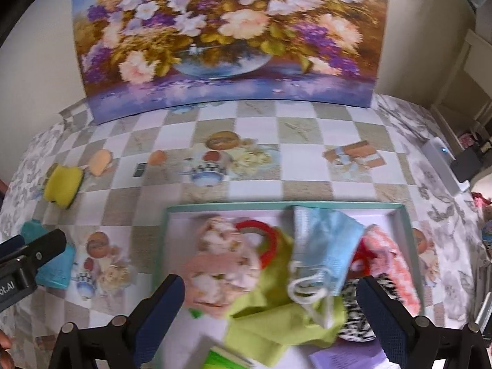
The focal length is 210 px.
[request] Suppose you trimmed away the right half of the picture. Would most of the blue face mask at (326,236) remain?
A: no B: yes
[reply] A: no
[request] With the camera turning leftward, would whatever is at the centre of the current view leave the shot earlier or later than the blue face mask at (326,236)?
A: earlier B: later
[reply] B: later
